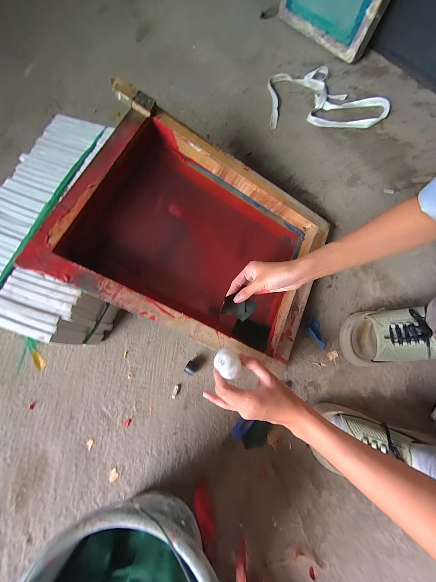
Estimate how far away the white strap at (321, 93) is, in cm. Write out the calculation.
Opposite edges: (271, 100), (389, 100)
Real span ≈ 35.3 cm
Apparent span = 389 - 271 = 118 px
Focal length ≈ 220 px
Depth = focal length × real span / apparent span = 220 × 35.3 / 118 = 65.8 cm
